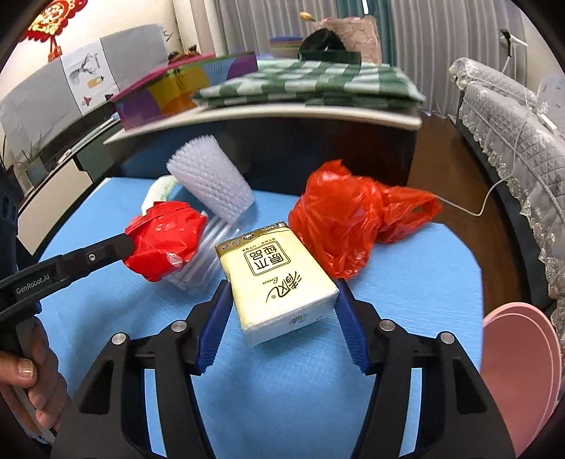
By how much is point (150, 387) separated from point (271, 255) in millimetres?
150

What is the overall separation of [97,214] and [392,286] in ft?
1.589

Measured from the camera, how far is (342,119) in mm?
160

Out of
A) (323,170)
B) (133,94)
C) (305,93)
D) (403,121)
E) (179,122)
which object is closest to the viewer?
(323,170)

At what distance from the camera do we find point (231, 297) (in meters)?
0.114

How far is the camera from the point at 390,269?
0.164 meters

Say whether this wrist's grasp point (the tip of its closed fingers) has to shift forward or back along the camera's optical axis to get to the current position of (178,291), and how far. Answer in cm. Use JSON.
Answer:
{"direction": "forward", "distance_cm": 5.1}

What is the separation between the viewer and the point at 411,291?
14.7 cm

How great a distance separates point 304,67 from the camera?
0.318 metres

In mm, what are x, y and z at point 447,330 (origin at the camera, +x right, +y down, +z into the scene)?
(127, 75, 117)

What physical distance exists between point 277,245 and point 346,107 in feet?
0.444

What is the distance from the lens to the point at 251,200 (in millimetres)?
220

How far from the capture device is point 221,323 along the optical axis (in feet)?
0.306

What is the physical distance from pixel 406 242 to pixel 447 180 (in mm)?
816

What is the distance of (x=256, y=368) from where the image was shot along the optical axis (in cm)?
12.9

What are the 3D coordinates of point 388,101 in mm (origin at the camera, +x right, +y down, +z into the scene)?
(90, -111, 144)

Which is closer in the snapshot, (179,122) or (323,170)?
(323,170)

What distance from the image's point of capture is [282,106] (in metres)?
0.184

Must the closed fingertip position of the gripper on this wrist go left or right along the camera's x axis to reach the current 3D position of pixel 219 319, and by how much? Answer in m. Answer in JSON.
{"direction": "left", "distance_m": 0.030}

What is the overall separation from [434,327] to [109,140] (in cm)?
62.0

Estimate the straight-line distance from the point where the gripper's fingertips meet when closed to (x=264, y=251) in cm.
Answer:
2.7

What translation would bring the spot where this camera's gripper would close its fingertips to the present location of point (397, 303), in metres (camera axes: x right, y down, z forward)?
(0.088, 0.018, 0.014)

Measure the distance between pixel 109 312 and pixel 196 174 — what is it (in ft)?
0.588

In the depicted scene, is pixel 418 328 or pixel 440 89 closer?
pixel 418 328

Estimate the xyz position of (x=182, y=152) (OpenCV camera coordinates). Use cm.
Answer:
(-9.4, -7.5, 17.9)

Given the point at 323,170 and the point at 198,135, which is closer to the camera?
the point at 323,170

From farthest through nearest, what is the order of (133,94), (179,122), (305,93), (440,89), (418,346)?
1. (440,89)
2. (133,94)
3. (179,122)
4. (305,93)
5. (418,346)
